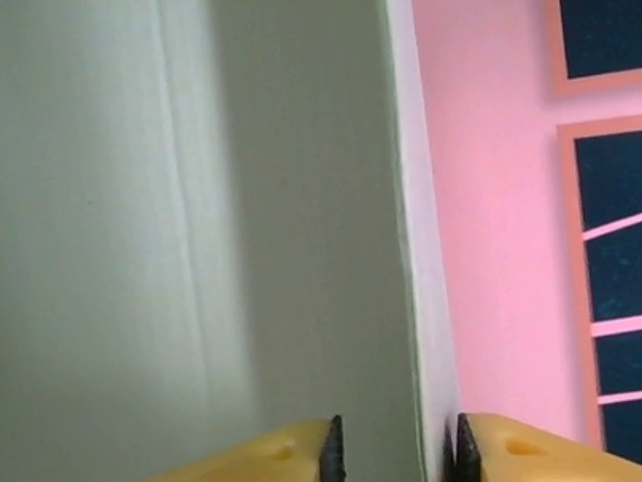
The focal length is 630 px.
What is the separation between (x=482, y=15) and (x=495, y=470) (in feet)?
1.436

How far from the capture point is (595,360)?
45.9 centimetres

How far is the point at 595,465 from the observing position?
0.232 ft

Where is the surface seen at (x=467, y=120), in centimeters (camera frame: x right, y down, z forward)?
(11.2, -9.2, 46.7)

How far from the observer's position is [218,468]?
0.077 meters

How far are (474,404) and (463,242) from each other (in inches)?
5.20

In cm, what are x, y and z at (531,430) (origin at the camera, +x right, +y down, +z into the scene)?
(2.8, 2.5, 8.2)

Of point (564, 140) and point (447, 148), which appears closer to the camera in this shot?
point (564, 140)

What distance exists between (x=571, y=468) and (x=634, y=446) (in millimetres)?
459

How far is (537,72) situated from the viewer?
0.442 meters

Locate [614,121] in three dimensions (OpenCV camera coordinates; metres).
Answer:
(0.210, -0.085, 0.428)

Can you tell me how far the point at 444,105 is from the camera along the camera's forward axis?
1.552 ft

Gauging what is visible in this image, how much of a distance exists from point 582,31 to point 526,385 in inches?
10.64

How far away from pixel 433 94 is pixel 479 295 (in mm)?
160

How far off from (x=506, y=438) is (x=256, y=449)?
0.032 meters

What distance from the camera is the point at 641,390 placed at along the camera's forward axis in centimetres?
44.9

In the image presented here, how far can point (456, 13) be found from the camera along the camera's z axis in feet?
1.503

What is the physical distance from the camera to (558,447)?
3.00 inches

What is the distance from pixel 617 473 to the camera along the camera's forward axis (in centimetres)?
6.9
